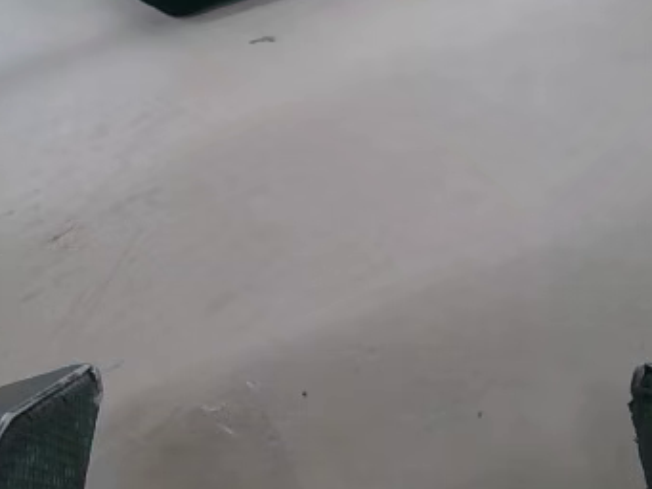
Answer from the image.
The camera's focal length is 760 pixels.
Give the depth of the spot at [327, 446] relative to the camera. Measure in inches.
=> 4.6
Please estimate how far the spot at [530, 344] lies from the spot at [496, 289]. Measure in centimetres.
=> 1.6
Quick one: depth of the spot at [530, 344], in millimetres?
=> 133
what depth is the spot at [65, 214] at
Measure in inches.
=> 7.1
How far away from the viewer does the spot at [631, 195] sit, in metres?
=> 0.167
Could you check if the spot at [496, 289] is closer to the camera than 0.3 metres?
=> Yep.
